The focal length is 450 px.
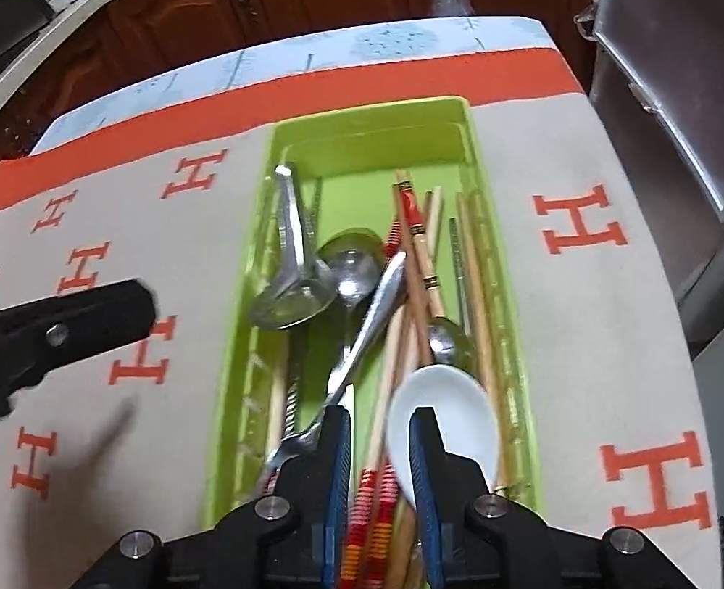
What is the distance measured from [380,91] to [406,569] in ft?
1.071

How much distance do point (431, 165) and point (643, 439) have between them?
0.652 ft

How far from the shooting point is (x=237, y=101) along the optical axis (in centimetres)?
37.2

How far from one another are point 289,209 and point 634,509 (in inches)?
8.64

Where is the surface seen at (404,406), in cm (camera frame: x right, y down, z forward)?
(1.5, 4.1, 15.8)

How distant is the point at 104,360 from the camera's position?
0.242m

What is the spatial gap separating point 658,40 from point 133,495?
0.880 m

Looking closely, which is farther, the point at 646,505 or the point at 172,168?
the point at 172,168

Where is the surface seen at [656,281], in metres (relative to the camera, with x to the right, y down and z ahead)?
(0.151, -0.008, 0.193)

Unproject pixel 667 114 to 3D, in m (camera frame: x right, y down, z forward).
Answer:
(0.492, -0.300, 0.557)

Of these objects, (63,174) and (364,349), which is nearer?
(364,349)

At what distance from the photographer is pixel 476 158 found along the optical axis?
209 millimetres

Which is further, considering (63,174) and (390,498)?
(63,174)

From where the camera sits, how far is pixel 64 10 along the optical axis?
71.5 centimetres

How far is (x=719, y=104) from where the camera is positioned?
423mm

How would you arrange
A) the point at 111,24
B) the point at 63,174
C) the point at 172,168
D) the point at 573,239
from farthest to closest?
1. the point at 111,24
2. the point at 63,174
3. the point at 172,168
4. the point at 573,239

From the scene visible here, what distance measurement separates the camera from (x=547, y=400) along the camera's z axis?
0.599ft

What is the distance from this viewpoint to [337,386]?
192mm

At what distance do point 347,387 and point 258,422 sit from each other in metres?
0.043

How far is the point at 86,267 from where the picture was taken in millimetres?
294

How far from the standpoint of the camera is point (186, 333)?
0.240 meters

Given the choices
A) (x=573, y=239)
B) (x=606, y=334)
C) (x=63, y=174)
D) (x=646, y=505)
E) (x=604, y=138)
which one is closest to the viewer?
(x=646, y=505)

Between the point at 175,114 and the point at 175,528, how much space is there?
367 mm
